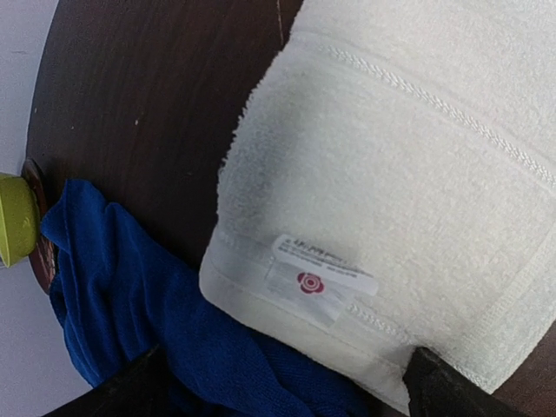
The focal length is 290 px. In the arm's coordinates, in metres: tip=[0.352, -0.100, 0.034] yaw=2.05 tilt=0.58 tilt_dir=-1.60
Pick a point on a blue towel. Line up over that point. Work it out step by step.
Blue towel: at (124, 297)
Spot straight below the gripper: (308, 347)
Error right in the image ≈ -0.121 m
Error up in the image ≈ -0.007 m, after correcting for the viewing angle (in raw pixels, the point is above the landing spot)
Image right, in the arm's axes = (cos(yaw), sin(yaw)) = (cos(2.05), sin(2.05)) = (-0.461, 0.887)
Image up, in the arm's axes = (-sin(yaw), cos(yaw)) = (-0.887, -0.461)
Move = error right × image right + error up × image up = -0.121 × (-0.461, 0.887) + (-0.007) × (-0.887, -0.461) = (0.062, -0.104) m
New position = tip + move = (0.352, -0.100) + (0.062, -0.104) = (0.414, -0.204) m
Distance to move = √(0.062² + (-0.104)²) = 0.121 m
Already lined up (within 0.02 m)? 0.121 ≥ 0.02, so no
